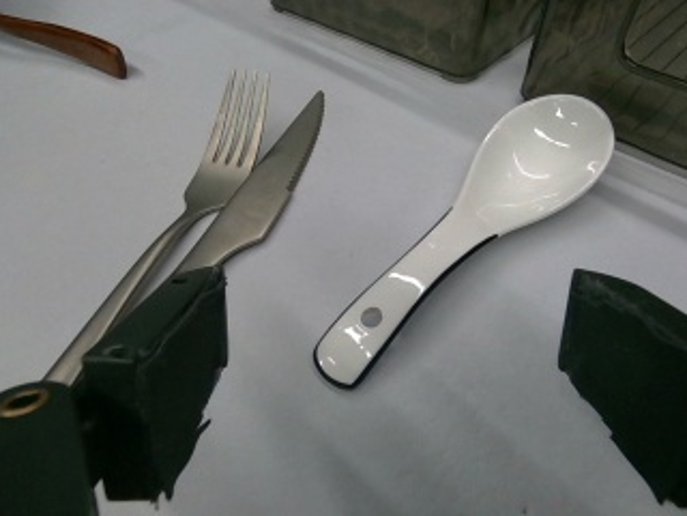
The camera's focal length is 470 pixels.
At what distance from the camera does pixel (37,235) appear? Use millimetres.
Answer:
That's 177 millimetres.
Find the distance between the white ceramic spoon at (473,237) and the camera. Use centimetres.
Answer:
Close to 14.7 centimetres.
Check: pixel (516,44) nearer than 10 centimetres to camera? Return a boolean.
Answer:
false
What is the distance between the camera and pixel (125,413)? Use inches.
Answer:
Roughly 2.5 inches from the viewpoint.
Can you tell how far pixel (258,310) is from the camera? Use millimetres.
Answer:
Its depth is about 148 millimetres.
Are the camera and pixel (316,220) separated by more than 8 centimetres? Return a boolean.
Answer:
true
